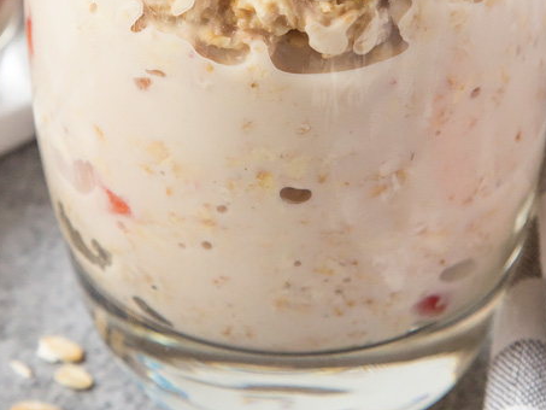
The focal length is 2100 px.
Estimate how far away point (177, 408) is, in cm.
35.5
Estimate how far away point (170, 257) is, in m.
0.324
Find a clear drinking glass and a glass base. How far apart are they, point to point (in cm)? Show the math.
Clear drinking glass: at (283, 138), depth ≈ 30.3 cm
Glass base: at (293, 378), depth ≈ 33.5 cm
Offset across the image ≈ 4.0 cm
Depth offset = 33.5 - 30.3 = 3.2 cm
Distance = √(offset across the image² + depth offset²) = √(4.0² + 3.2²) = 5.1 cm
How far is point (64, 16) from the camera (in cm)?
31.7
